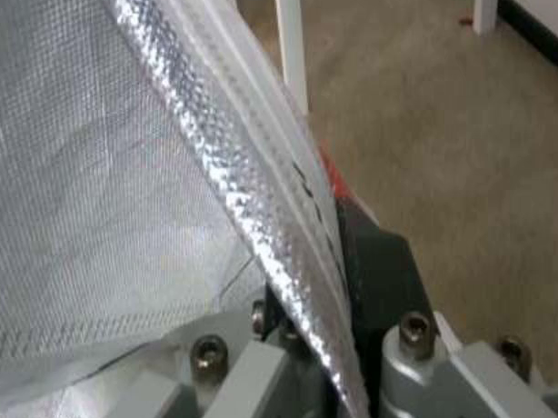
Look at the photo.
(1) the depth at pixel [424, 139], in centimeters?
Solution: 99.7 centimeters
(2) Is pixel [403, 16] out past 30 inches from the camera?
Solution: yes
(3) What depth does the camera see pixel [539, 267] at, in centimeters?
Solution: 77.6 centimeters
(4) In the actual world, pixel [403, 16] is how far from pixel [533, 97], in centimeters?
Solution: 41.5 centimeters
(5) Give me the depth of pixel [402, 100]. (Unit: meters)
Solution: 1.080 meters
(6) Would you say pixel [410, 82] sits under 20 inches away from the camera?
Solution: no
